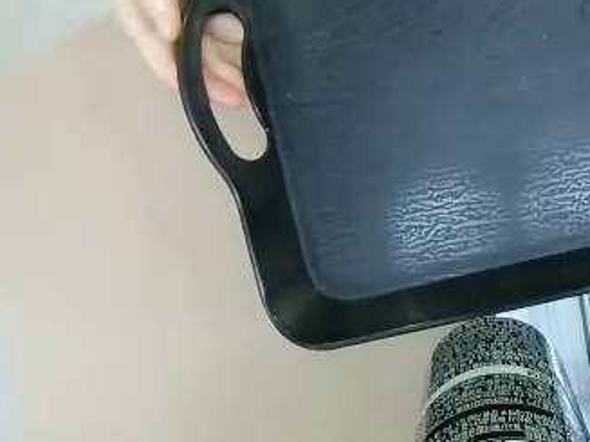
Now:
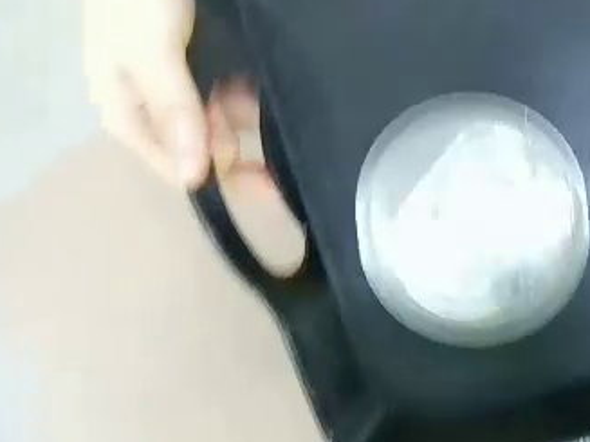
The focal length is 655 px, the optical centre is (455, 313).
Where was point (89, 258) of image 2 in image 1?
[67, 125]
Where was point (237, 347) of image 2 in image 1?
[180, 219]
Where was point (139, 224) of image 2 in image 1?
[119, 96]
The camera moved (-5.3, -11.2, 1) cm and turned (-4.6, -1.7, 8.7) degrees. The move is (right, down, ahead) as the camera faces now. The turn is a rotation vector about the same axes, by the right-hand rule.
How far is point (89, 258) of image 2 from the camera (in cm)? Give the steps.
In image 1: (67, 125)
Lens distortion: too large to triangulate
Depth ~ 50.0 cm
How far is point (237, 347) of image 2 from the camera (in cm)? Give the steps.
In image 1: (180, 219)
Lens distortion: too large to triangulate
Depth ~ 50.4 cm
